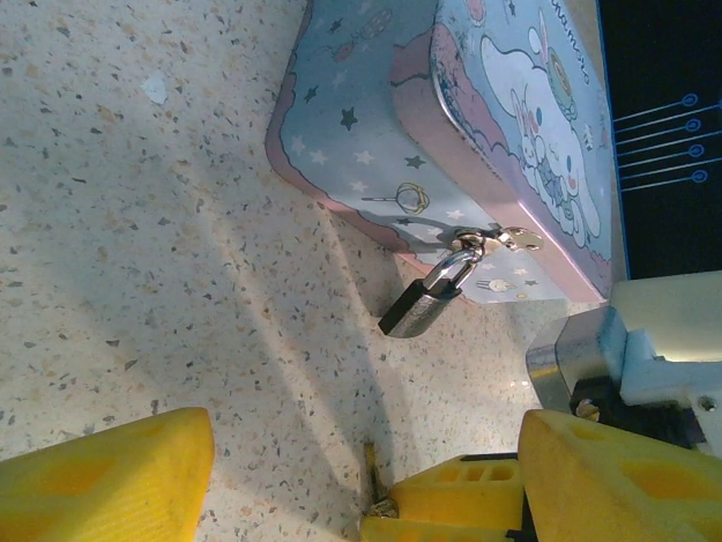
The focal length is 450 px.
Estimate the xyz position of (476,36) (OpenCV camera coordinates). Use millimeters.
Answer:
(36, -73, 138)

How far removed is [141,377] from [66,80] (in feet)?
0.270

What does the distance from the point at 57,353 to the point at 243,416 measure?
0.194ft

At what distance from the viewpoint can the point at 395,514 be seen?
0.190 meters

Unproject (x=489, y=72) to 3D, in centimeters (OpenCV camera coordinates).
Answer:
(4.1, -6.4, 14.3)

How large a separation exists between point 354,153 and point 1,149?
0.094 meters

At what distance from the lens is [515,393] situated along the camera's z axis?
0.307 metres

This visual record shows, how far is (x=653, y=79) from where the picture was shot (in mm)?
662

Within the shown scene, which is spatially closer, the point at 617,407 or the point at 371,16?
the point at 617,407

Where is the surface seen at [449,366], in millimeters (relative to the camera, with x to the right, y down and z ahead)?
(49, 52, 247)

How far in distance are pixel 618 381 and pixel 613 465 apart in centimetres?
6.4

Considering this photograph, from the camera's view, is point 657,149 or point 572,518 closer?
point 572,518

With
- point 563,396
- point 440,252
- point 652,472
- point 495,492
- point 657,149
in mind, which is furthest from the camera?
point 657,149

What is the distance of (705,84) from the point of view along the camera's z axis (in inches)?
24.41

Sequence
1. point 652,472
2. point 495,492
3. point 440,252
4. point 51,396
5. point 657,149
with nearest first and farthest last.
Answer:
point 652,472 < point 51,396 < point 495,492 < point 440,252 < point 657,149

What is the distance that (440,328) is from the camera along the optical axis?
0.798 feet

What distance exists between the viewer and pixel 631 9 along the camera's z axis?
0.683 m

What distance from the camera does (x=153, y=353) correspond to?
128mm

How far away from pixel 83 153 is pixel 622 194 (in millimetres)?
744

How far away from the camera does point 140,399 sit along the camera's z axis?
0.405ft

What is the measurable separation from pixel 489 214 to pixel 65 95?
136mm

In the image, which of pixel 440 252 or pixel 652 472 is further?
pixel 440 252

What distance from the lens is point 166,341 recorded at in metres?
0.131
